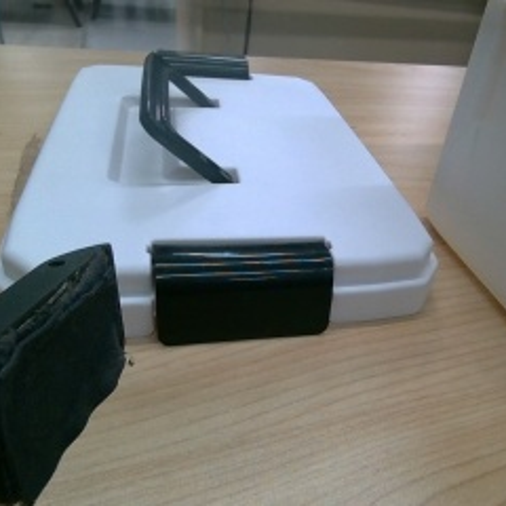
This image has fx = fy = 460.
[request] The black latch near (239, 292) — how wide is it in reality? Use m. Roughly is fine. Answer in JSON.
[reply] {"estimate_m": 0.04}
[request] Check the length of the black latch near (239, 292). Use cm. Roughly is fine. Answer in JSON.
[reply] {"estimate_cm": 7}
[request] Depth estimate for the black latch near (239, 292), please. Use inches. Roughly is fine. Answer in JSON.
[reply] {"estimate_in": 7}
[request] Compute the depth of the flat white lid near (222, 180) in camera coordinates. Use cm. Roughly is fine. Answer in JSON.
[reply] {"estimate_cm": 21}
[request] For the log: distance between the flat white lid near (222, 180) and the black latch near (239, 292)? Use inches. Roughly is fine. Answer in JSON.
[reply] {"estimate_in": 3}
